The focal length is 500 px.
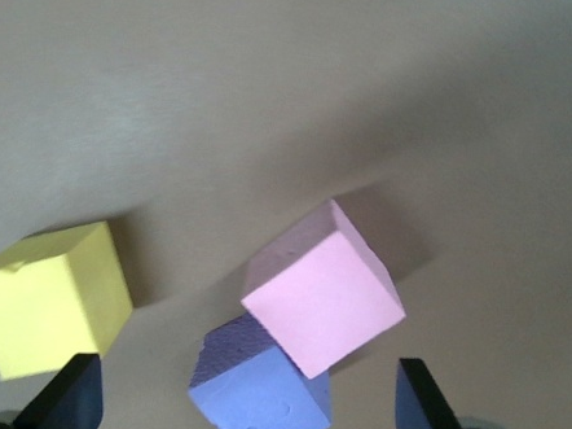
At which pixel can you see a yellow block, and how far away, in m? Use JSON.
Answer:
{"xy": [48, 298], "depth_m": 0.261}

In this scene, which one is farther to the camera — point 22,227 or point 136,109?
point 22,227

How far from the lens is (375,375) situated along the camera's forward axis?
1.120 feet

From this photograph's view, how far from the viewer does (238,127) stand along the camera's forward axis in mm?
292

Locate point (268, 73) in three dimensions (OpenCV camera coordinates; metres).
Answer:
(-0.010, -0.080, 0.283)

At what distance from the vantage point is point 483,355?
0.34 meters

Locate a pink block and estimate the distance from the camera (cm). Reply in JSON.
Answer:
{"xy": [322, 288], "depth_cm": 26.1}

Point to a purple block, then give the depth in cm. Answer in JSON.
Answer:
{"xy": [262, 390], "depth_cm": 28.2}

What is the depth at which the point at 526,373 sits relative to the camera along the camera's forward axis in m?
0.34

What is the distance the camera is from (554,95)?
284 mm

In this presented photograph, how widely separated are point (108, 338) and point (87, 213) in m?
0.08

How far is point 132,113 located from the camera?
0.29 metres

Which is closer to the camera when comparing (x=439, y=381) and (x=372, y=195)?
(x=372, y=195)

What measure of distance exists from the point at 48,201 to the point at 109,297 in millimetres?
71

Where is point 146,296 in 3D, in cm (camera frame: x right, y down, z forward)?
(-9.0, 5.2, 32.5)

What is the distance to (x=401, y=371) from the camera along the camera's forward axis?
5.70 inches

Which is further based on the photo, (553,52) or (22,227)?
(22,227)

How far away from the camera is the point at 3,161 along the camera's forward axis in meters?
0.30

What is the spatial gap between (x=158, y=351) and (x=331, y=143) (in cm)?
18.0

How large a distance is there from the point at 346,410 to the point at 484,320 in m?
0.11
